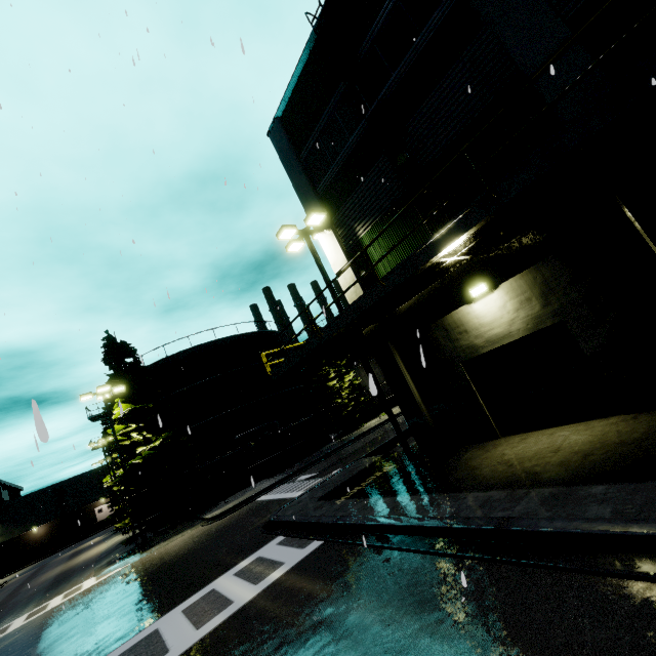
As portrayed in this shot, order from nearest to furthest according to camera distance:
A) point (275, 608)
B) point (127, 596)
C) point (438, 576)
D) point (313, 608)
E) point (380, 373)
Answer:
point (438, 576) → point (313, 608) → point (275, 608) → point (127, 596) → point (380, 373)

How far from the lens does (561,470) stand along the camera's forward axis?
20.1 ft

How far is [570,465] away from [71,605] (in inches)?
792

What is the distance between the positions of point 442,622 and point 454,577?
0.87m

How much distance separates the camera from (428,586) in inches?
199

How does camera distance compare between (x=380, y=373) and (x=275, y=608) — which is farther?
(x=380, y=373)

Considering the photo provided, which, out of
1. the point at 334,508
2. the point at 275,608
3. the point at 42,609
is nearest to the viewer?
the point at 275,608

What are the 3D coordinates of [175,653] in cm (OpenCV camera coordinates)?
(-299, 640, 645)

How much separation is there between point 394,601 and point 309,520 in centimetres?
540

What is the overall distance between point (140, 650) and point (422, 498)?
23.3 feet

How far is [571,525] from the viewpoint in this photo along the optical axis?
4.49 metres

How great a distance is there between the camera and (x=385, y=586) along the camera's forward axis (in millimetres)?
5527

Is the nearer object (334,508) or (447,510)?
(447,510)

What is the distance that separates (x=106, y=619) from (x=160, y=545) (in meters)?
8.81

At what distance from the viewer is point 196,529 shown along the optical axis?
61.7ft

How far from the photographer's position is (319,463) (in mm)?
22344

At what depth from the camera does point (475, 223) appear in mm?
6008

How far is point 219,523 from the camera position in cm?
1745

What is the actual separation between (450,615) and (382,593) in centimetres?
141

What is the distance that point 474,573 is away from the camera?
16.0ft

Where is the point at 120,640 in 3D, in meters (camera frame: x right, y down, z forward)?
(-5.24, 7.88, 8.28)

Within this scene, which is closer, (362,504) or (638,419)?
(638,419)

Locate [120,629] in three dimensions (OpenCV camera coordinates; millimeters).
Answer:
(-5671, 8247, 8961)
